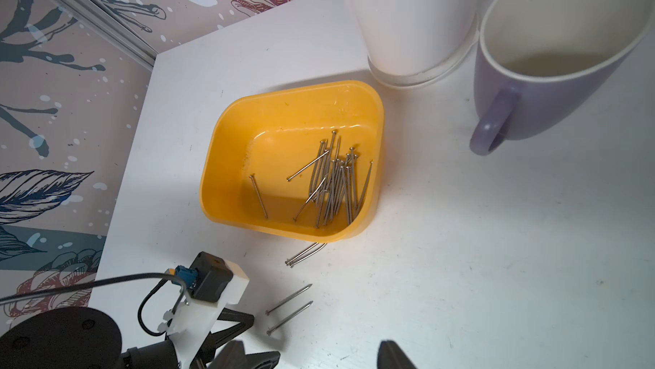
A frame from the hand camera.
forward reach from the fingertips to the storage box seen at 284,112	0.293m.
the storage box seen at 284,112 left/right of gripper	Left.
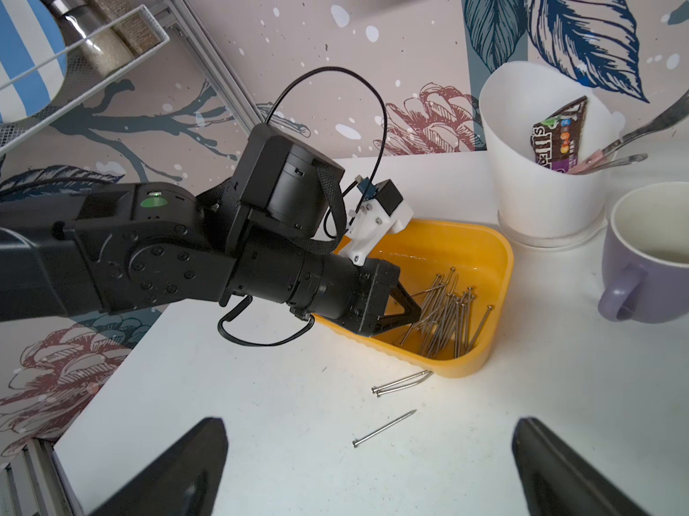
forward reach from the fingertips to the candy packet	0.301m.
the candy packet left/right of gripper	Right.
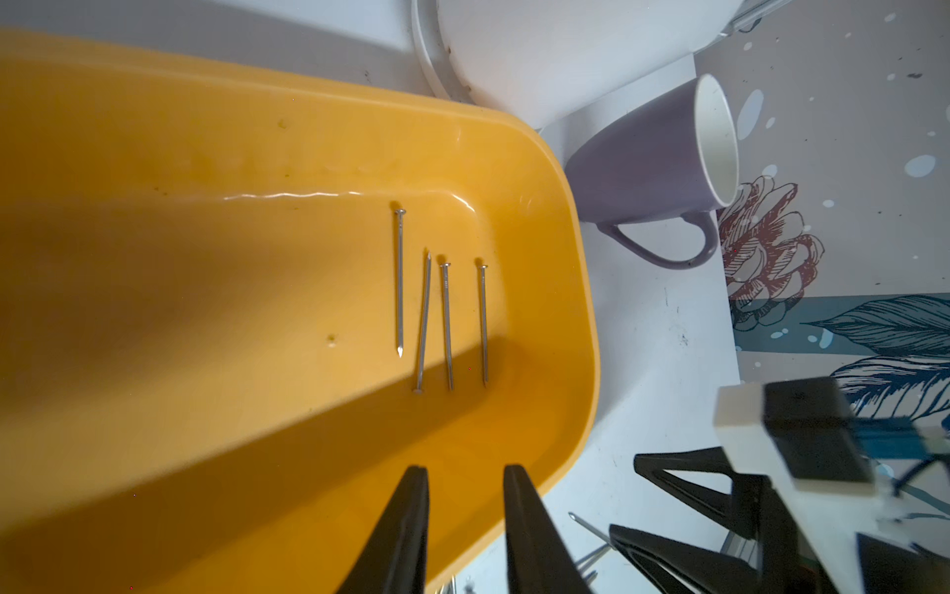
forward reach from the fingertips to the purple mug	0.172m.
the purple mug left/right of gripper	Right.
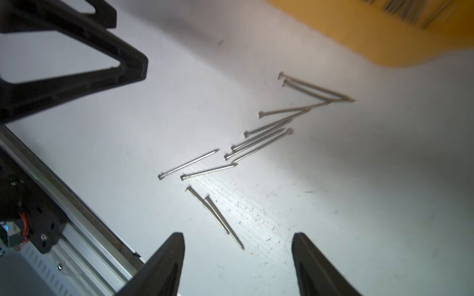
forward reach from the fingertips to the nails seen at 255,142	0.109m.
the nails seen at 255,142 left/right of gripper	Right.
